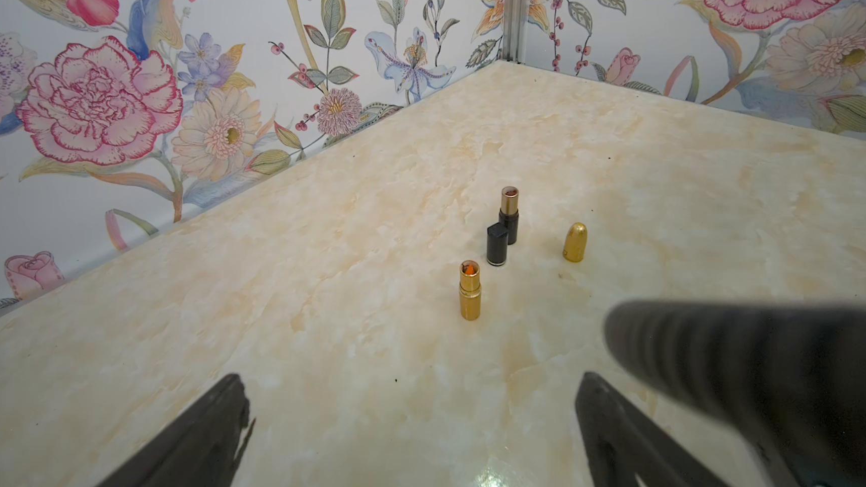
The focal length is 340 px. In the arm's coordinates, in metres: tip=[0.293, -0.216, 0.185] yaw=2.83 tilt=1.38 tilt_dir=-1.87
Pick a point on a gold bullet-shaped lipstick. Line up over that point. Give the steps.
Gold bullet-shaped lipstick: pixel (468, 267)
Spot straight below the gripper: below the picture
Gap right in the picture ≈ 0.035 m
Gap up in the picture ≈ 0.152 m
Picture right, in the arm's axes = (cos(yaw), sin(yaw)) = (cos(2.83), sin(2.83)) = (-0.952, 0.307)
Picture up, in the arm's axes = (-sin(yaw), cos(yaw)) = (-0.307, -0.952)
Move = gap right · picture right + gap up · picture up = 0.035 · (-0.952, 0.307) + 0.152 · (-0.307, -0.952) = (-0.080, -0.134) m
New position = tip + move = (0.293, -0.216) + (-0.080, -0.134) = (0.213, -0.350) m
Distance to move = √((-0.080)² + (-0.134)²) = 0.156 m
Lined up to begin with (within 0.02 m)? 0.156 ≥ 0.02, so no
